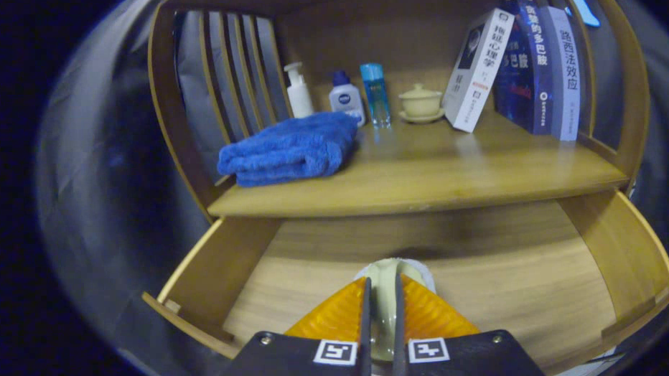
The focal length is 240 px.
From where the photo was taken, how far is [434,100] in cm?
35.8

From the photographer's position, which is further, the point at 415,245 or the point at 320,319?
the point at 415,245

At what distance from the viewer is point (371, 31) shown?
1.274 feet

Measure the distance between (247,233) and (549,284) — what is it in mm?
412

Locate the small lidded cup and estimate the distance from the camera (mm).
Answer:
(421, 101), 359 mm

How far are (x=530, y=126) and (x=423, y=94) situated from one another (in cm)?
19.2

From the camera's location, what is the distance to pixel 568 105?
177 mm

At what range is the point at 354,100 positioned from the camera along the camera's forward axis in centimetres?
42.4

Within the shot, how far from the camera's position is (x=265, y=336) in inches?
2.67

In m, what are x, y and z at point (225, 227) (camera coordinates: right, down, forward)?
(-0.152, 0.060, 0.294)

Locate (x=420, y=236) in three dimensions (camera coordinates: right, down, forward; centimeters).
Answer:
(11.8, 7.8, 30.6)

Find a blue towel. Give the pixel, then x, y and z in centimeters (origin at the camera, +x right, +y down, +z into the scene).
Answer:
[290,151], at (-5.1, -4.8, 26.3)

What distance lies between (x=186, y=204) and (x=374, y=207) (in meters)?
0.687

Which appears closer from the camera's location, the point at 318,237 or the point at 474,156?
the point at 474,156

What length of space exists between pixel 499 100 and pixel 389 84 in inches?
9.25

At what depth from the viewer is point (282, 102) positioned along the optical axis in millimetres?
473

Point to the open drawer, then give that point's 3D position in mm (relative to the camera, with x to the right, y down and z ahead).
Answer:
[229, 266], at (-152, 121, 289)

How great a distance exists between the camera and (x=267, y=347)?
62 millimetres

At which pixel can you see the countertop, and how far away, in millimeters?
(465, 173), 217 millimeters

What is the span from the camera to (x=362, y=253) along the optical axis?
308 mm

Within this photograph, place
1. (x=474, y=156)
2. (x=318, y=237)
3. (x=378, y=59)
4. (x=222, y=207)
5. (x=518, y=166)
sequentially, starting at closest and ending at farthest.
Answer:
(x=518, y=166) < (x=474, y=156) < (x=222, y=207) < (x=318, y=237) < (x=378, y=59)
